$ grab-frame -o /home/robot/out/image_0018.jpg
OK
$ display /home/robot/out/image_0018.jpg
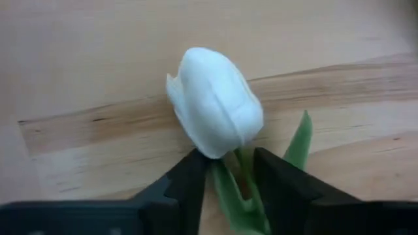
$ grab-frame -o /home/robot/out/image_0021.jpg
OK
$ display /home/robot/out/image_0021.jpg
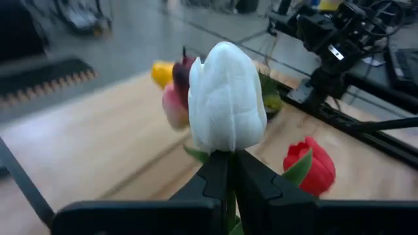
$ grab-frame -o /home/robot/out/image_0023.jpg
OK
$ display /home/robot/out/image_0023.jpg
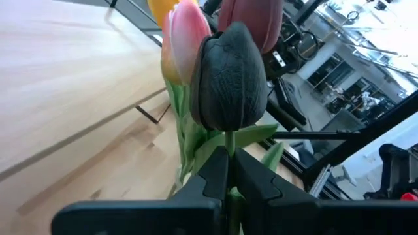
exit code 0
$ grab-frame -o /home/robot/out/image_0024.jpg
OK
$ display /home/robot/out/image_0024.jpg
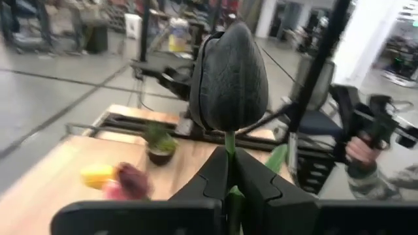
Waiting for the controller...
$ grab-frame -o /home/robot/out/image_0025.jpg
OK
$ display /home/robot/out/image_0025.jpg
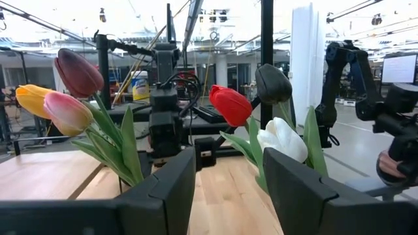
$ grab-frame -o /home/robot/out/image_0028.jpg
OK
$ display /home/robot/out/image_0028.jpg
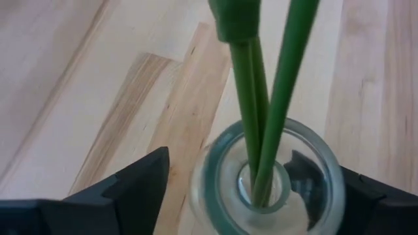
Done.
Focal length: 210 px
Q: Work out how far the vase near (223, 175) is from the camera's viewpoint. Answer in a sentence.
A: The camera depth at the vase near (223, 175) is 7.5 cm.
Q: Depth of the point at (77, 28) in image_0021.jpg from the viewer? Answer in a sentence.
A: Measured from the camera, the point at (77, 28) in image_0021.jpg is 266.0 cm away.
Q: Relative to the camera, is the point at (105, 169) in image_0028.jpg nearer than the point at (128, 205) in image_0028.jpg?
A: No
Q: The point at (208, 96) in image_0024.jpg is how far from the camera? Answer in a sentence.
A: The z-distance from the camera to the point at (208, 96) in image_0024.jpg is 8.9 cm.
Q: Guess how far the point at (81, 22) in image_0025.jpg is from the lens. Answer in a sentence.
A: The z-distance from the camera to the point at (81, 22) in image_0025.jpg is 415.4 cm.
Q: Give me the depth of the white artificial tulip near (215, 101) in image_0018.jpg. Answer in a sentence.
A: As far as I can tell, the white artificial tulip near (215, 101) in image_0018.jpg is 8.4 cm from the camera.
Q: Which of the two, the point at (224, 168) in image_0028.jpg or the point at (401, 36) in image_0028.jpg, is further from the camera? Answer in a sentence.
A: Of the point at (224, 168) in image_0028.jpg and the point at (401, 36) in image_0028.jpg, the one farther from the camera is the point at (401, 36) in image_0028.jpg.
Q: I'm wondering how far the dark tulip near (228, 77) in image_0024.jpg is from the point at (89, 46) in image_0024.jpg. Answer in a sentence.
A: The straight-line distance between the point at (89, 46) in image_0024.jpg and the dark tulip near (228, 77) in image_0024.jpg is 448.9 cm.
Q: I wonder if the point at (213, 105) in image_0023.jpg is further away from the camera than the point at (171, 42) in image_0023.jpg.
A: No
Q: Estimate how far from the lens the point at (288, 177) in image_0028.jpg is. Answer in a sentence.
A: The distance between the camera and the point at (288, 177) in image_0028.jpg comes out to 7.5 cm.
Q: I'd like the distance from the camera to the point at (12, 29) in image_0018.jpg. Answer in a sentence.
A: The camera depth at the point at (12, 29) in image_0018.jpg is 8.9 cm.
